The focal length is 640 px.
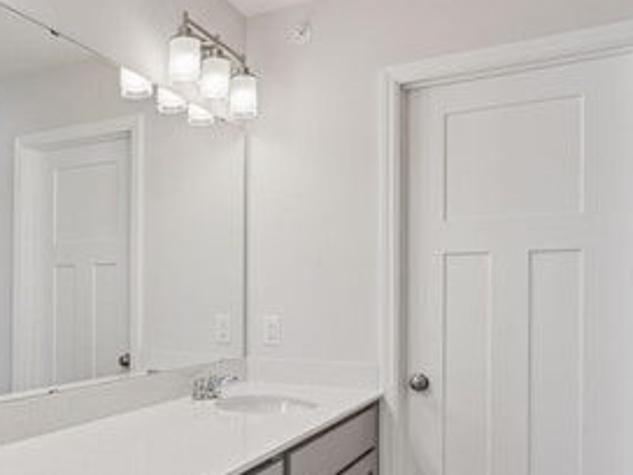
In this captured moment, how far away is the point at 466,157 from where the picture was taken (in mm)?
2476

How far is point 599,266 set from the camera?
230 centimetres

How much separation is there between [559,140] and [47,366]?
1782mm

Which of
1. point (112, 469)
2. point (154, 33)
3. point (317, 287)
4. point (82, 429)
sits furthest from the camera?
point (317, 287)

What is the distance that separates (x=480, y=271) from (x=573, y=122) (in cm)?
54

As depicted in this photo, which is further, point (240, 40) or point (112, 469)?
point (240, 40)

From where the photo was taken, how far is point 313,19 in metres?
2.63

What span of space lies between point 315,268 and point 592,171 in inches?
36.3

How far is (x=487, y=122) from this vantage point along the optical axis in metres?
2.46

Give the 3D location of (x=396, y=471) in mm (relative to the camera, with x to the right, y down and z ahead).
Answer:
(268, 852, 2380)

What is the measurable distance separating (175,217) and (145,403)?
2.18 ft

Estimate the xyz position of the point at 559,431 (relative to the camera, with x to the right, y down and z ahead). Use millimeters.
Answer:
(756, 649, 2303)

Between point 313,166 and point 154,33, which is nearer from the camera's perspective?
point 154,33

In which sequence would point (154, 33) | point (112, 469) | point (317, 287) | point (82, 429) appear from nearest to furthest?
point (112, 469) < point (82, 429) < point (154, 33) < point (317, 287)

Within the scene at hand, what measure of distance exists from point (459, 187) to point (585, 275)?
1.60 ft

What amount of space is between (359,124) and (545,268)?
2.62 feet

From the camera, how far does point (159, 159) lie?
7.01 ft

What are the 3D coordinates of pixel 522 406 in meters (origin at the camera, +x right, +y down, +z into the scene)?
(0.65, 0.58, 2.34)

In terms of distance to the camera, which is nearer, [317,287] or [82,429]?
[82,429]

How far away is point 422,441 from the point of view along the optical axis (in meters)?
2.42

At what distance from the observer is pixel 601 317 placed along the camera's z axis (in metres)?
2.29

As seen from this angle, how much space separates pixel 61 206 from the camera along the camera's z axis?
5.56ft

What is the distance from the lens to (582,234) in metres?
2.32
